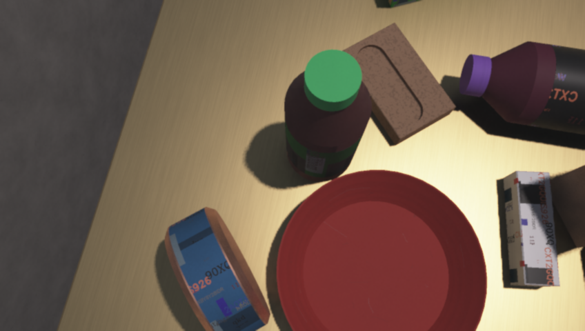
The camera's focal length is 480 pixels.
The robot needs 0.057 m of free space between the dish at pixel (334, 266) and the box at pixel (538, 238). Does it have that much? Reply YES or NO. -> NO.
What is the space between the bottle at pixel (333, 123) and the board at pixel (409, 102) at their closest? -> 0.027 m.
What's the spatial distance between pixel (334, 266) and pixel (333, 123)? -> 0.128 m.
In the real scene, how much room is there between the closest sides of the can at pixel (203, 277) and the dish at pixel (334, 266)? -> 0.009 m.
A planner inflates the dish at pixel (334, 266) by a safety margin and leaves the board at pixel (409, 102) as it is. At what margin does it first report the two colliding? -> 0.031 m.
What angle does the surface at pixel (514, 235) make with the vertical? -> 0°.
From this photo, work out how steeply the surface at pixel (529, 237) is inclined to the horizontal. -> 0°.
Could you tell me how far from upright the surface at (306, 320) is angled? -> 36°.
